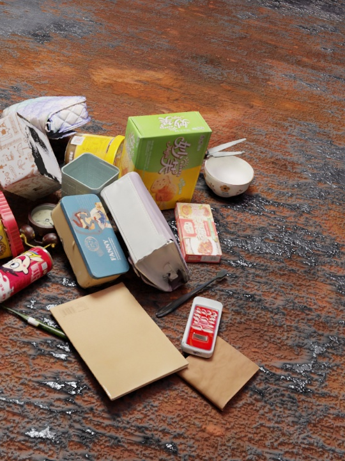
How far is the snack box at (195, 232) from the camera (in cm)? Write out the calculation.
Edge pixels: (193, 203), (203, 262)
Real span parallel to the image plane ~ 12.4 cm
Span in pixels = sqrt((203 - 193)**2 + (262 - 203)**2) = 60 px
Focal length ~ 590 px
Depth = focal length * real span / span in pixels = 590 * 12.4 / 60 = 121.9 cm
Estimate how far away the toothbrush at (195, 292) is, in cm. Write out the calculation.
Edge pixels: (156, 316), (226, 272)
Real span parallel to the image plane ~ 15.6 cm
Span in pixels = sqrt((226 - 156)**2 + (316 - 272)**2) = 83 px
Depth = focal length * real span / span in pixels = 590 * 15.6 / 83 = 110.9 cm
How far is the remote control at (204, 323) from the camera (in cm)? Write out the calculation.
Edge pixels: (209, 299), (195, 355)
Real span parallel to the image plane ~ 10.2 cm
Span in pixels = sqrt((209 - 195)**2 + (355 - 299)**2) = 58 px
Depth = focal length * real span / span in pixels = 590 * 10.2 / 58 = 103.8 cm
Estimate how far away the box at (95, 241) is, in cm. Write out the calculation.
Edge pixels: (70, 195), (106, 282)
Real span parallel to the image plane ~ 17.2 cm
Span in pixels = sqrt((106 - 70)**2 + (282 - 195)**2) = 94 px
Depth = focal length * real span / span in pixels = 590 * 17.2 / 94 = 108.0 cm
